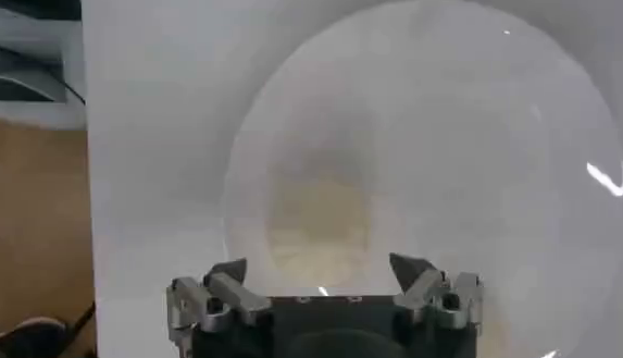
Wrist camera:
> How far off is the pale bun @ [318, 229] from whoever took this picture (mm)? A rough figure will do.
Approx. 281 mm.
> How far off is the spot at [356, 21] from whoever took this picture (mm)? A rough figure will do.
Approx. 249 mm.
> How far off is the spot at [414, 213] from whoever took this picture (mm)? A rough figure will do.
Approx. 286 mm.
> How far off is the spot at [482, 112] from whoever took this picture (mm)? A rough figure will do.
Approx. 280 mm.
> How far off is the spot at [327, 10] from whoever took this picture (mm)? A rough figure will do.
Approx. 271 mm.
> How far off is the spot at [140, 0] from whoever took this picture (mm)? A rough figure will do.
Approx. 262 mm.
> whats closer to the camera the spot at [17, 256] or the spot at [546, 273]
The spot at [546, 273].
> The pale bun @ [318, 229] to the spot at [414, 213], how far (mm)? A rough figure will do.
Approx. 79 mm.
